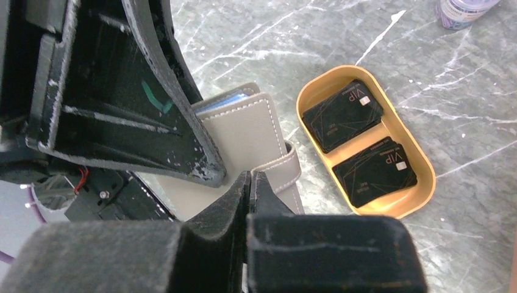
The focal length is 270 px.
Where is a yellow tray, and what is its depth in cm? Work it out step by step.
Position in the image: (404, 201)
Endpoints: (320, 75), (409, 214)
Size in the image = sqrt((409 - 320)^2 + (214 - 75)^2) = 165 px
Actual size: about 19.1 cm
Depth = focal length * actual size / size in the image = 270 * 19.1 / 165 = 31.3 cm
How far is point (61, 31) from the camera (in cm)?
9.6
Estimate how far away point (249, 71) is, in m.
0.390
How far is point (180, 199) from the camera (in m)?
0.157
